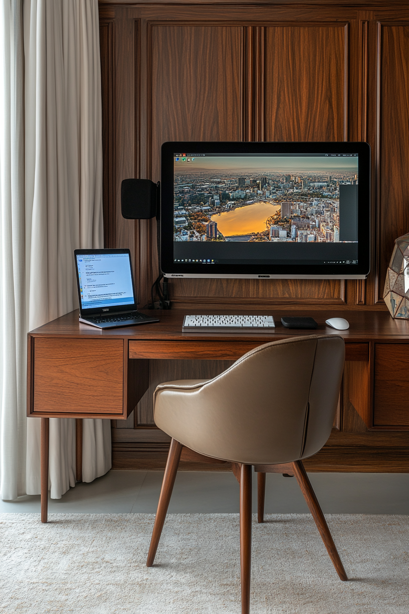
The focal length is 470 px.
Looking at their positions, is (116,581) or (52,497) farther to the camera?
(52,497)

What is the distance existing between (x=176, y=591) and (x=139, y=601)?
0.13 meters

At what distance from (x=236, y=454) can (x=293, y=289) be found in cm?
124

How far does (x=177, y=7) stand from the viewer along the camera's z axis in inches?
92.9

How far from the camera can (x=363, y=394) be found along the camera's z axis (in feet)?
6.09

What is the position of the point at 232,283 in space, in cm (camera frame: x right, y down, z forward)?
(15, -12, 246)

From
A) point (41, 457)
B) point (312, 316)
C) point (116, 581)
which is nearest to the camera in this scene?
point (116, 581)

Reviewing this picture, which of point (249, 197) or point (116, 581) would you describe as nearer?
point (116, 581)

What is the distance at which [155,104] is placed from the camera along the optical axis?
2.40m

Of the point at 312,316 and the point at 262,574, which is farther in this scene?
the point at 312,316

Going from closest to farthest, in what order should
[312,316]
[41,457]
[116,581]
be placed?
[116,581] → [41,457] → [312,316]

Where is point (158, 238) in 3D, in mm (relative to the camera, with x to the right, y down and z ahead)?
(-233, -346, 2398)

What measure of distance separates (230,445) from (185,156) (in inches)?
57.9

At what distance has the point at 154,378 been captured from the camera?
249 centimetres

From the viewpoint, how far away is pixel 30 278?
6.68ft

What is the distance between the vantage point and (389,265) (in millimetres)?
2189

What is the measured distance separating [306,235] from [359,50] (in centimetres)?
96

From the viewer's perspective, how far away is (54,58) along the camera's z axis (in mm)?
2086

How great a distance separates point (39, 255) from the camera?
6.66 ft

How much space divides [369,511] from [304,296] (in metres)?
1.05

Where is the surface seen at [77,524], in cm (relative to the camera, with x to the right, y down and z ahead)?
(-52, 89, 195)

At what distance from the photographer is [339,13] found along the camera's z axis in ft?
7.70

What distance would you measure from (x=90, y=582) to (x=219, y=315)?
1.08 metres
